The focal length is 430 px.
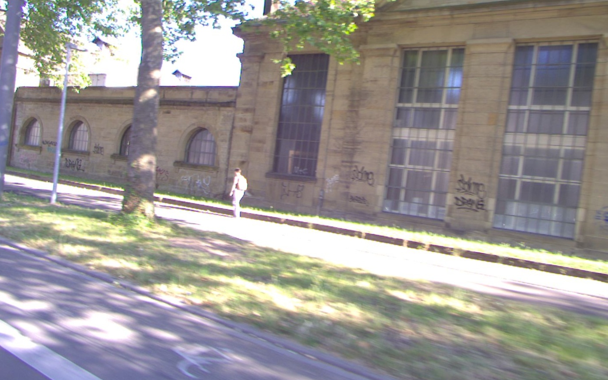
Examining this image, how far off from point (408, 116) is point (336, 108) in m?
3.04

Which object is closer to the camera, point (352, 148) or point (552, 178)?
point (552, 178)

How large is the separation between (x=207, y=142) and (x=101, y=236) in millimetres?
13897

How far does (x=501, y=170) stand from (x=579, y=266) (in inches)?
192

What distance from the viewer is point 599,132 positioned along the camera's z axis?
1284 cm

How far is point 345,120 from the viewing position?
57.8ft

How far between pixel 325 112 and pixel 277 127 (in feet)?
8.91

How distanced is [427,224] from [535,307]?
862cm

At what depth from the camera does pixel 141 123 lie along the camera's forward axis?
396 inches

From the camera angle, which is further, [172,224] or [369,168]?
[369,168]

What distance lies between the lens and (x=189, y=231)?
10.1m

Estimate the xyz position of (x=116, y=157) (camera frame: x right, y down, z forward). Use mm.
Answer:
(-10659, -1755, 24973)

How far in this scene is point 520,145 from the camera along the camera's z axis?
14.4m

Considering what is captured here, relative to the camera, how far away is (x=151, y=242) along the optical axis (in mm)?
8487

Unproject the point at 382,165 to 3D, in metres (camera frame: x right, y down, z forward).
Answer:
(3.07, -0.94, 16.50)

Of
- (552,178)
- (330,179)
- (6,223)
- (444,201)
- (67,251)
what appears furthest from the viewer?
(330,179)

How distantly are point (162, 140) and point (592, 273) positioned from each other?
66.1 ft

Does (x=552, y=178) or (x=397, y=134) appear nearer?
(x=552, y=178)

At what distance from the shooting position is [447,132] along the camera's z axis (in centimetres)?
1565

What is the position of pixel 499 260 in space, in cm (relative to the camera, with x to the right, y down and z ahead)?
(520, 180, 1109)

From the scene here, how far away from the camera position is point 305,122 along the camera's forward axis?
62.1ft

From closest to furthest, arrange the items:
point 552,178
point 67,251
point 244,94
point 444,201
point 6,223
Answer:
point 67,251 < point 6,223 < point 552,178 < point 444,201 < point 244,94

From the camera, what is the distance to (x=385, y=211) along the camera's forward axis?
16.7 meters
